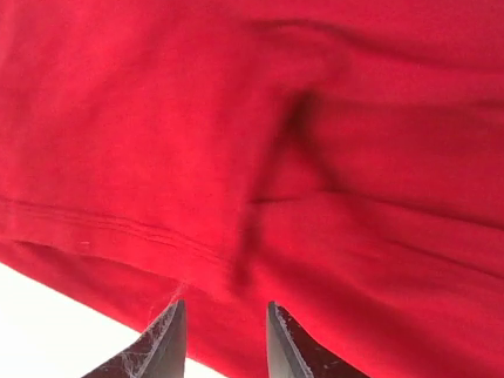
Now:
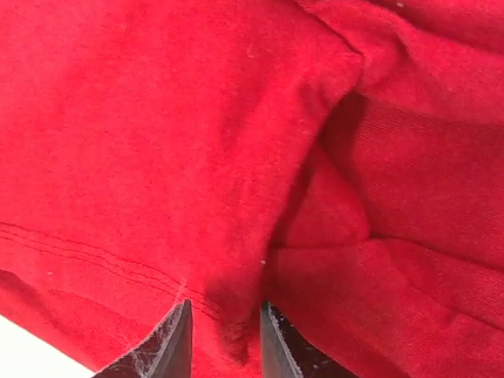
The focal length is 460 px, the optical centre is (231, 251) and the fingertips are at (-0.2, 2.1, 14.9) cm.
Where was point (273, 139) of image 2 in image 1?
[251, 125]
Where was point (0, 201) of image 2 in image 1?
[43, 188]
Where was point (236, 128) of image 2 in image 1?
[225, 119]
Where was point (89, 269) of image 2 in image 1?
[117, 236]
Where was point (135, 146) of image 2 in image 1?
[152, 136]
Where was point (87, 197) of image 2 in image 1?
[114, 178]
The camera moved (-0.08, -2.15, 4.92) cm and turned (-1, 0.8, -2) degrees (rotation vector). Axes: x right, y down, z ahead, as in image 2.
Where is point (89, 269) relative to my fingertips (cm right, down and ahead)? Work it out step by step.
In image 1: (117, 236)
Lens distortion: small
Without the rotation = (117, 236) rotated by (1, -0.8, 2) degrees = (111, 224)
Shift in y = 224 - 269 = -45 px
Pixels from centre = 224 - 251 = -27 px
Depth = (focal length * move down - pixels from centre * move ahead) / shift = (460 * (-2.15) - (-27) * 4.92) / (-45) = (-989 - (-132.84)) / (-45) = -856.16 / (-45) = 19.0 cm
Right of the camera = (x - centre x) * depth / focal length = (89 - 231) * 19.0 / 460 = -5.9 cm
Down from the camera = (y - centre y) * depth / focal length = (269 - 251) * 19.0 / 460 = 0.7 cm
Offset = (right, down, depth) - fingertips = (-5.9, 0.7, 19.0) - (-0.2, 2.1, 14.9) = (-5.7, -1.4, 4.1) cm
Between the fingers? no
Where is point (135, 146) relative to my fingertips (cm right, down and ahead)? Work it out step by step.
In image 1: (152, 136)
Lens distortion: small
Without the rotation = (152, 136) rotated by (1, -0.8, 2) degrees = (149, 124)
Shift in y = 124 - 146 = -22 px
Pixels from centre = 124 - 251 = -127 px
Depth = (focal length * move down - pixels from centre * move ahead) / shift = (460 * (-2.15) - (-127) * 4.92) / (-22) = (-989 - (-624.84)) / (-22) = -364.16 / (-22) = 16.6 cm
Right of the camera = (x - centre x) * depth / focal length = (135 - 231) * 16.6 / 460 = -3.5 cm
Down from the camera = (y - centre y) * depth / focal length = (146 - 251) * 16.6 / 460 = -3.8 cm
Offset = (right, down, depth) - fingertips = (-3.5, -3.8, 16.6) - (-0.2, 2.1, 14.9) = (-3.3, -5.9, 1.7) cm
Between the fingers? no
